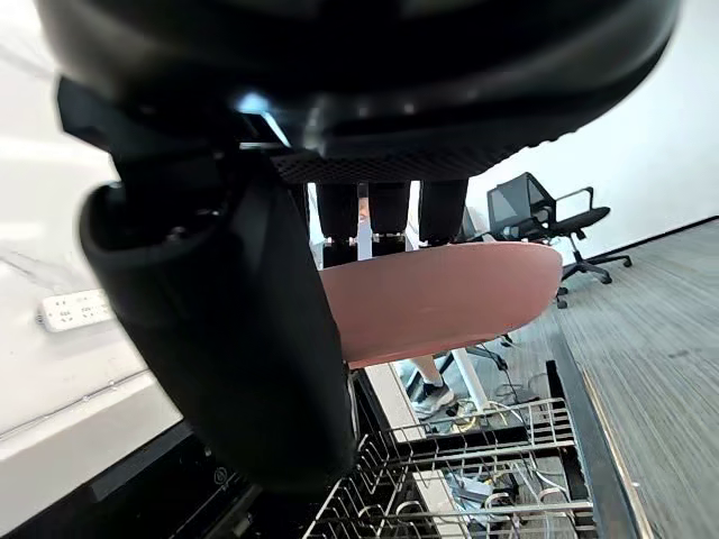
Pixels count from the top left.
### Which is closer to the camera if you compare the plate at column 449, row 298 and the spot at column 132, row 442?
the plate at column 449, row 298

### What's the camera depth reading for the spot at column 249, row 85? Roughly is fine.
5 cm

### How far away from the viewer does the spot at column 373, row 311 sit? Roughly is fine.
9 cm

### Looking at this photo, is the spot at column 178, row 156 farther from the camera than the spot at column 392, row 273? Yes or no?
no

